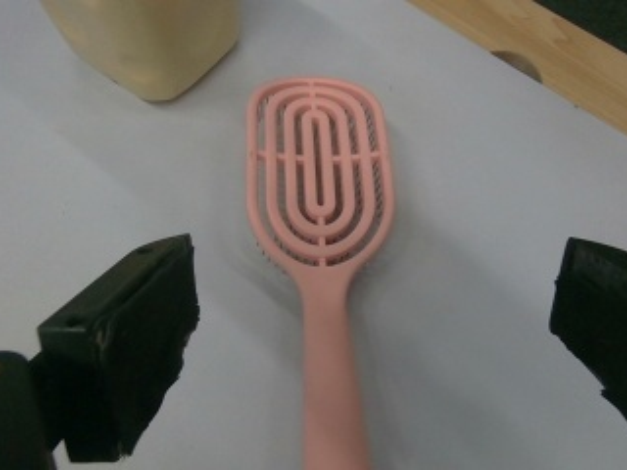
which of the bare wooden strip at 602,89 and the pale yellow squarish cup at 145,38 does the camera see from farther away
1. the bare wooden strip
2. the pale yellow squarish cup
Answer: 1
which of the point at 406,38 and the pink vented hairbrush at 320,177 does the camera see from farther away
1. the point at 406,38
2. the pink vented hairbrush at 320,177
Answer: 1
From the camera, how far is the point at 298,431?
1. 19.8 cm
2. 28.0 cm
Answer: 1
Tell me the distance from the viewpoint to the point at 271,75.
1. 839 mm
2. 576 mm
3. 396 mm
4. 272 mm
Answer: 4
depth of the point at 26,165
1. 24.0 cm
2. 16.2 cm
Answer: 1
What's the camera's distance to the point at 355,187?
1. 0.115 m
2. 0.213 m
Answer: 2
